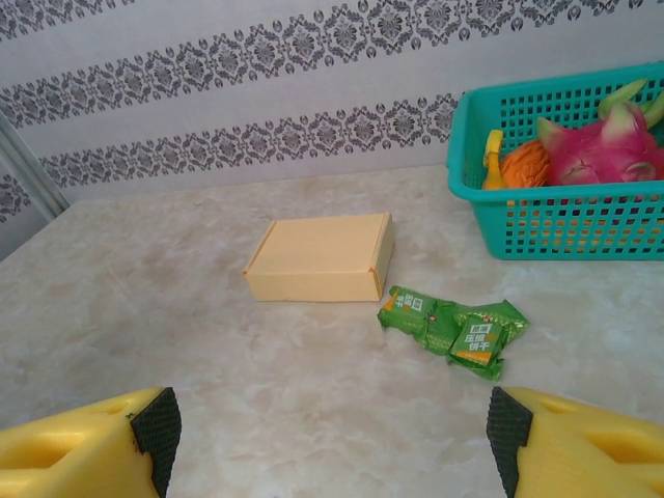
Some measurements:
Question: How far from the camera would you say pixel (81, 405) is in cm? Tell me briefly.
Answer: Somewhere near 41.4 cm.

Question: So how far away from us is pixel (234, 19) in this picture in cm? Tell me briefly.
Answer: I'd say 55.4 cm.

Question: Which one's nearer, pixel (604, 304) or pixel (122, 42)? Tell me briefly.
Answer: Pixel (604, 304), I think.

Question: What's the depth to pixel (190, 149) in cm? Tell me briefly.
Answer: Roughly 71.1 cm from the viewpoint.

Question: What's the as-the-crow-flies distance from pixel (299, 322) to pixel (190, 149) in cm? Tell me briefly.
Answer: I get 43.4 cm.

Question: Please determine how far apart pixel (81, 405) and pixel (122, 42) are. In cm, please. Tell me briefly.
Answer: Roughly 52.0 cm in a straight line.

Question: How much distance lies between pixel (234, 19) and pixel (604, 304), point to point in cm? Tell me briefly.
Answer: Looks like 55.9 cm.

